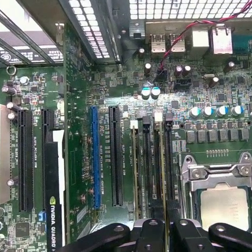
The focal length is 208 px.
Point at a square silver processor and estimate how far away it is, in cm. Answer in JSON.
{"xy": [225, 207], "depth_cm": 18.8}
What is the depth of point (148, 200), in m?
0.188
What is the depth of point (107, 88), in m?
0.199
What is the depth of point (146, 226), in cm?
11.5
